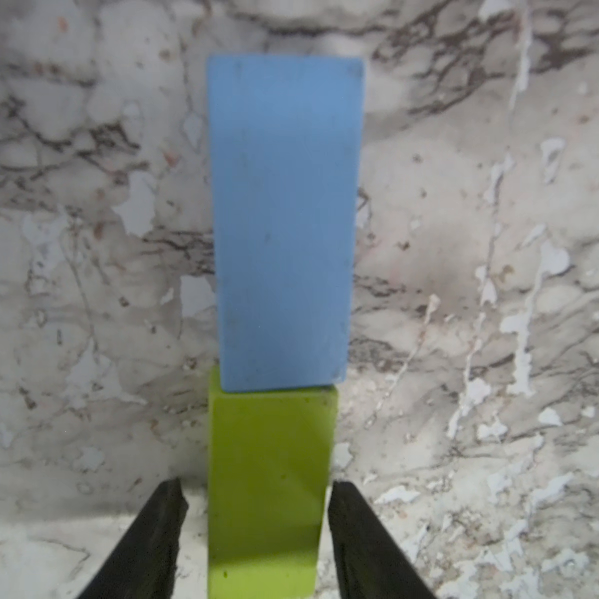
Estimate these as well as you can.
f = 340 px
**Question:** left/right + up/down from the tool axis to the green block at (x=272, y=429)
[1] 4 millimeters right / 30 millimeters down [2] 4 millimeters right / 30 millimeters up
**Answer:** [2] 4 millimeters right / 30 millimeters up

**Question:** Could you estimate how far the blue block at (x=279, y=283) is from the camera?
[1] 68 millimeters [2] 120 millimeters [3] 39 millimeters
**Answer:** [1] 68 millimeters

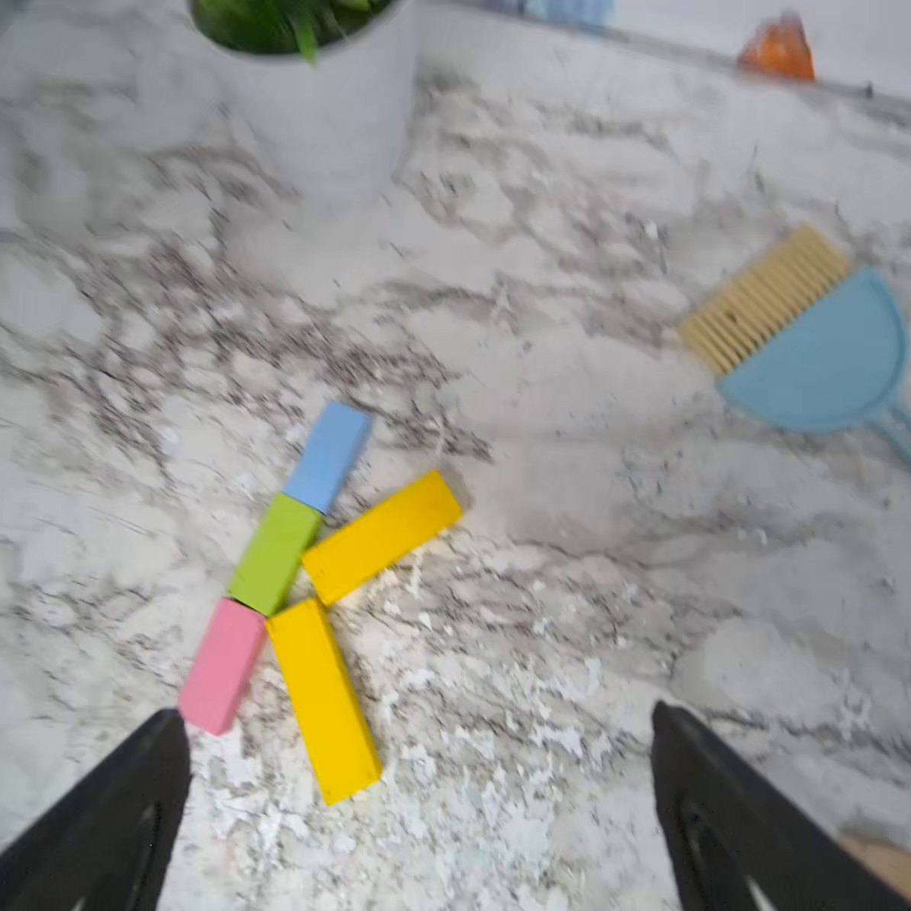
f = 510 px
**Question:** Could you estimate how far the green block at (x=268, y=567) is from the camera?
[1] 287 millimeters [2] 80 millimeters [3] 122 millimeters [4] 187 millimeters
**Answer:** [1] 287 millimeters

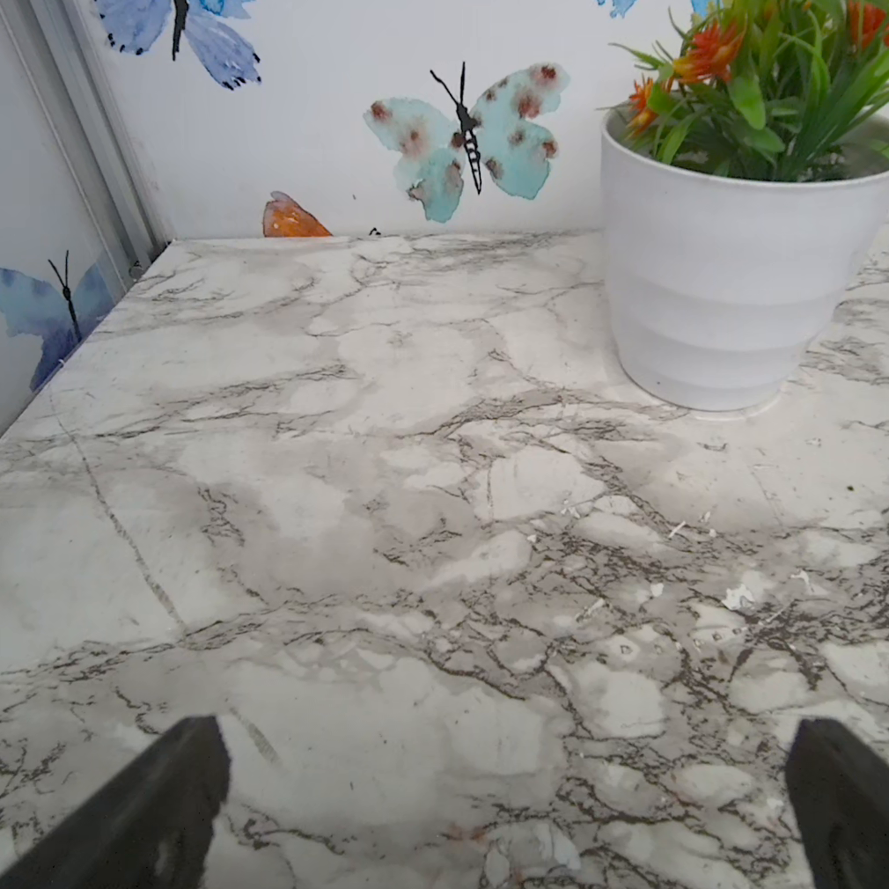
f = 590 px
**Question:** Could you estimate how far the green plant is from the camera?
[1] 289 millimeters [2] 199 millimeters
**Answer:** [2] 199 millimeters

